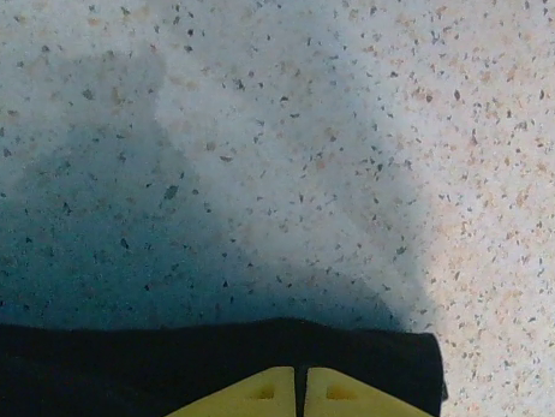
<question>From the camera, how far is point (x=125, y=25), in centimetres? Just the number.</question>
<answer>14.0</answer>
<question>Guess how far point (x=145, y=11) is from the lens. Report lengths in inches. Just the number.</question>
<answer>5.5</answer>
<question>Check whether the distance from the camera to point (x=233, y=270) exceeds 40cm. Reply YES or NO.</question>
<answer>NO.</answer>
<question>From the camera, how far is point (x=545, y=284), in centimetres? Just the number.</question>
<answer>22.3</answer>
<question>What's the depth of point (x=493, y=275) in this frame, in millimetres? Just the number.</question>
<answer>210</answer>
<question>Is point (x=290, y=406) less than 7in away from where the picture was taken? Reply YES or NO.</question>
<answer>YES.</answer>
